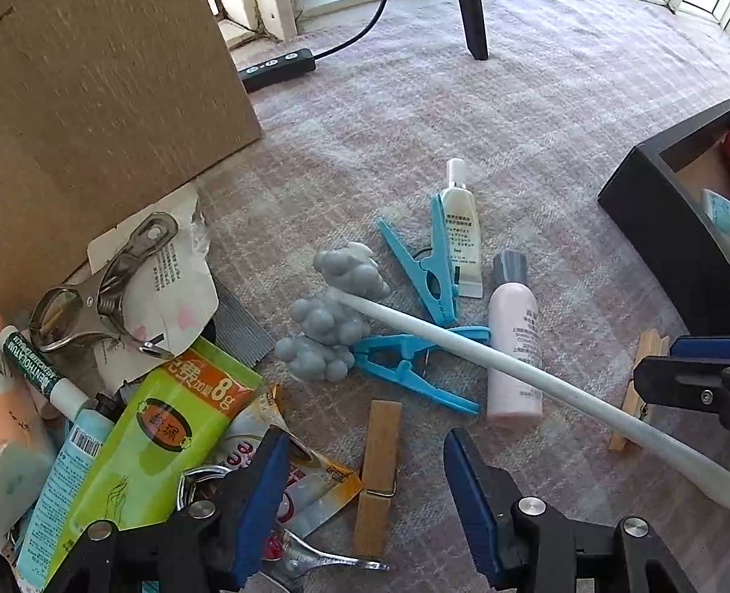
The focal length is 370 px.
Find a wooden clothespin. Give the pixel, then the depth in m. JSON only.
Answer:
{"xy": [378, 466], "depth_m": 0.116}

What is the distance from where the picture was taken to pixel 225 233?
0.17 meters

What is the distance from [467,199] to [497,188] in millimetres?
28

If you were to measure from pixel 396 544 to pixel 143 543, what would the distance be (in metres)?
0.09

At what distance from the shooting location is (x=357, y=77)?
211mm

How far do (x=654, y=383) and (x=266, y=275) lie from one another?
0.17 m

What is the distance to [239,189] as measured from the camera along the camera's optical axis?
0.585 ft

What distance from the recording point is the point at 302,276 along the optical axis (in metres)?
0.16

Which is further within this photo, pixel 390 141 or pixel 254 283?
pixel 390 141

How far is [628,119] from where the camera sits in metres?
0.20

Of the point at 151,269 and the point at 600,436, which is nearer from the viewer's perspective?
the point at 600,436

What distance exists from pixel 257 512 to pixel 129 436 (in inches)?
2.88

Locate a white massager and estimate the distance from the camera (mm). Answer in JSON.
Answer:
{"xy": [500, 365], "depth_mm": 93}

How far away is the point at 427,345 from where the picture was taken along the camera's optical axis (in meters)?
0.13

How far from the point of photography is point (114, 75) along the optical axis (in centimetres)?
11.6

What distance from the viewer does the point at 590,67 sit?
0.22 m

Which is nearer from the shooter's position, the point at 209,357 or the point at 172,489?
the point at 172,489

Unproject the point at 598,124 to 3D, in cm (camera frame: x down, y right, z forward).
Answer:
(-12.3, 15.7, 19.4)

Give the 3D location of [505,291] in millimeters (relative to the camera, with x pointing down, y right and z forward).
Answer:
(-3, 53, 132)
